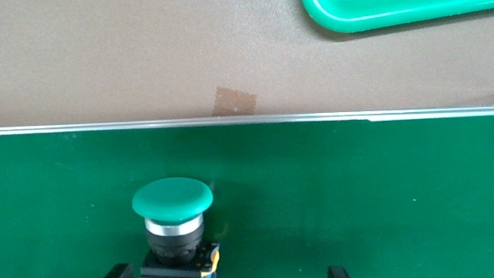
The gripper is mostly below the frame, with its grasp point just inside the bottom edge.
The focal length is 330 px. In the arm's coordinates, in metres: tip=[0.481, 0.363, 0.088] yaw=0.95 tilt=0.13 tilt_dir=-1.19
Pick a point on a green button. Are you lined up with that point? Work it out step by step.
Green button: pixel (172, 200)
Going straight down, the gripper lands at: (239, 248)
Gap right in the image ≈ -0.031 m
Gap up in the image ≈ 0.036 m
Image right, in the arm's axes = (cos(yaw), sin(yaw)) = (cos(0.95), sin(0.95)) = (0.582, 0.813)
Image up, in the arm's axes = (-sin(yaw), cos(yaw)) = (-0.813, 0.582)
Move = gap right * image right + gap up * image up = -0.031 * (0.582, 0.813) + 0.036 * (-0.813, 0.582) = (-0.047, -0.004) m
Target = tip + move = (0.481, 0.363) + (-0.047, -0.004) = (0.434, 0.359) m
Distance to move = sqrt((-0.047)^2 + (-0.004)^2) = 0.047 m
Lined up (within 0.02 m)? 0.047 >= 0.02, so no
